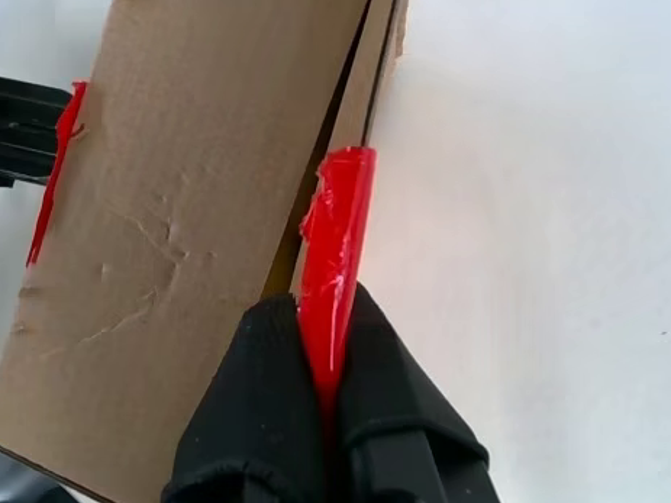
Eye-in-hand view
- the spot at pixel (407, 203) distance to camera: 220 millimeters
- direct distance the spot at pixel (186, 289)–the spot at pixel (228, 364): 48 millimeters
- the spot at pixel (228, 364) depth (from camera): 67 millimeters
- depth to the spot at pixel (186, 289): 112 millimeters
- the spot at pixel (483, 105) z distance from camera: 215 millimeters
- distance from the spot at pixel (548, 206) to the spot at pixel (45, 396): 170 millimeters
